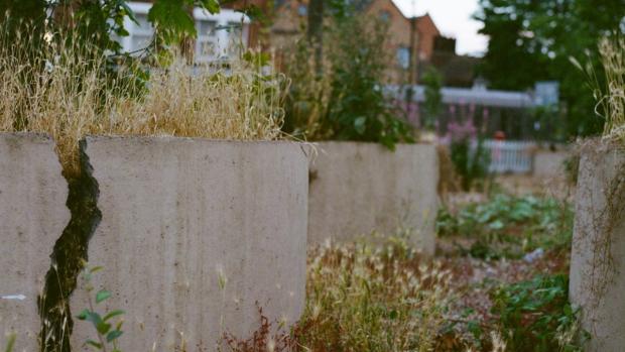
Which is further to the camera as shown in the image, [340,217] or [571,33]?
[571,33]

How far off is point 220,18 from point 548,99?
625 inches

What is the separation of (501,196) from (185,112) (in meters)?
7.03

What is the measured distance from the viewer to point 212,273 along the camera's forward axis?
2.70 metres

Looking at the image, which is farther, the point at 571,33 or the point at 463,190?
the point at 571,33

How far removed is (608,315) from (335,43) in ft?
15.1

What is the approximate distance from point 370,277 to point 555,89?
75.7ft

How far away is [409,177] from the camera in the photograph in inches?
221

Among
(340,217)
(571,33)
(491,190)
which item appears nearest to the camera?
(340,217)

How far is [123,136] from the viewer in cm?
249

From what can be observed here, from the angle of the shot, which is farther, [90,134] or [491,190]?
[491,190]

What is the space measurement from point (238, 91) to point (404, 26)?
732 inches

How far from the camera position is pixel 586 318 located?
318 centimetres

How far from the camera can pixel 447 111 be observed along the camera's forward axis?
2205 centimetres

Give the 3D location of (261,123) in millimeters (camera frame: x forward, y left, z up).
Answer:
(3354, 242, 249)

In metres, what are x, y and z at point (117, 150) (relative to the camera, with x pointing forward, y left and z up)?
(2.46, 0.68, 0.09)

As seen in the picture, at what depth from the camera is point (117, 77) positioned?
317 centimetres

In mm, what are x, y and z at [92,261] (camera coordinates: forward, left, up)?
(2430, 758, -295)

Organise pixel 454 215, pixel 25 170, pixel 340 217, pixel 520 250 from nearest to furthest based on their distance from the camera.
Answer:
pixel 25 170, pixel 340 217, pixel 520 250, pixel 454 215

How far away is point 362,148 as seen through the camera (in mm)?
5328

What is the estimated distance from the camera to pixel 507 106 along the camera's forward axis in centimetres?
2844

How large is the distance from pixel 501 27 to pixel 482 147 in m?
26.1

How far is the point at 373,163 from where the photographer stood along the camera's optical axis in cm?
540
